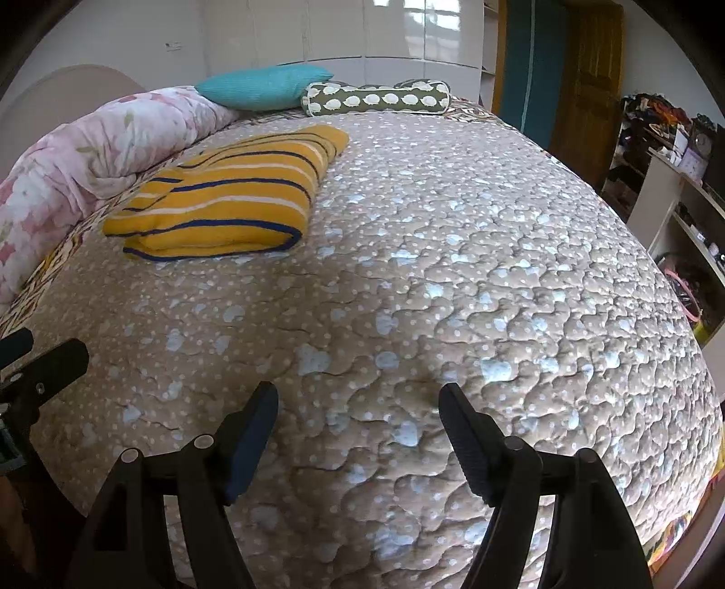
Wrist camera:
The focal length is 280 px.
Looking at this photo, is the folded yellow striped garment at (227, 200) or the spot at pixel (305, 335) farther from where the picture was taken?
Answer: folded yellow striped garment at (227, 200)
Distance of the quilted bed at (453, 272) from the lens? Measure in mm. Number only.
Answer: 186
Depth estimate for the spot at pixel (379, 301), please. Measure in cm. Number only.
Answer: 17.2
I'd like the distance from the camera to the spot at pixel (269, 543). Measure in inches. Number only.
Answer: 3.4
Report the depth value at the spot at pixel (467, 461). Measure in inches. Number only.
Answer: 3.1
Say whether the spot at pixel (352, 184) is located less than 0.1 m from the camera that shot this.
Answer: nope
